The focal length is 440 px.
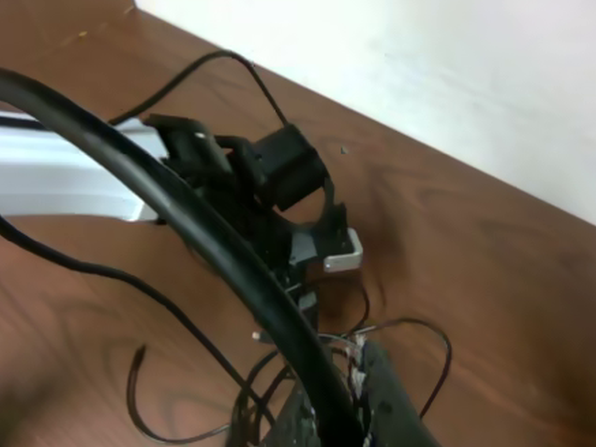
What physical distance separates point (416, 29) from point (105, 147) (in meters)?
0.671

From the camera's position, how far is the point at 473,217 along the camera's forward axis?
69.3 centimetres

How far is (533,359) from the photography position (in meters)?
0.559

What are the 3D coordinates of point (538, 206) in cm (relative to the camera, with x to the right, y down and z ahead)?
(39.9, -2.8, 70.1)

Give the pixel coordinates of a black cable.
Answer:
(177, 213)

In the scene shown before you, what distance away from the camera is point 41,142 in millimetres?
280

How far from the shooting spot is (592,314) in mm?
590

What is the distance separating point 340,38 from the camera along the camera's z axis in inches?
29.52

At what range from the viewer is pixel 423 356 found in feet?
1.869

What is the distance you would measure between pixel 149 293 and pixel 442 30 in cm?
56.2

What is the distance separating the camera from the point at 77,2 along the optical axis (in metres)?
0.964

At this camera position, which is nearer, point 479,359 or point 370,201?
point 479,359

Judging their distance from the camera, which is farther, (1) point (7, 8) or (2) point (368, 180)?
(1) point (7, 8)

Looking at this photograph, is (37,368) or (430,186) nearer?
(37,368)

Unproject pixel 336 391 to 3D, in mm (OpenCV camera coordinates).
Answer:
(7, 28, 74)

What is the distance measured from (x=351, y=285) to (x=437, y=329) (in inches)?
5.23

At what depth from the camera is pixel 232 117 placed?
0.843 metres

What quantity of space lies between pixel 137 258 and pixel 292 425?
65.4 cm
